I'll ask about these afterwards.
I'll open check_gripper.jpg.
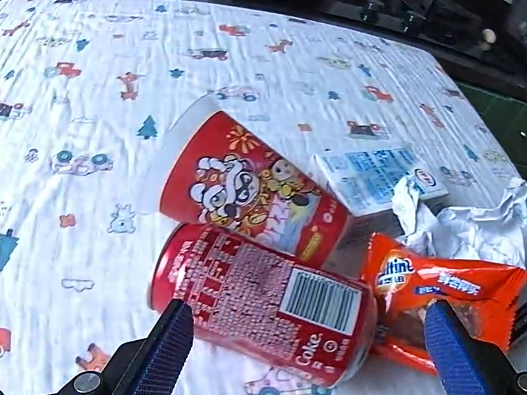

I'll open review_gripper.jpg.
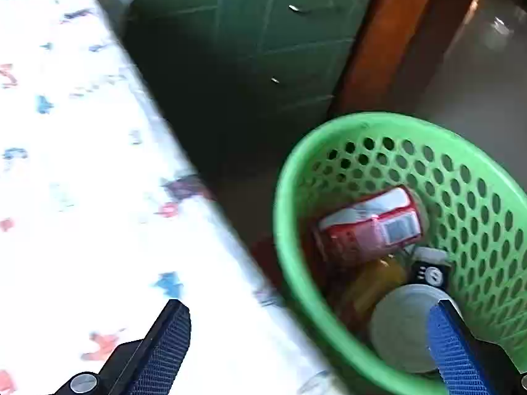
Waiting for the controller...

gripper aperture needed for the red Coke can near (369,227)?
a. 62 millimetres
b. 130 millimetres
a

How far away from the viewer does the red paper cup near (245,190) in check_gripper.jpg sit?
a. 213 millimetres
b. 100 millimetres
a

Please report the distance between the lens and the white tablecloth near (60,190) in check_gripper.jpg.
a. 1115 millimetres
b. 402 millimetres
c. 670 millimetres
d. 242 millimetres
d

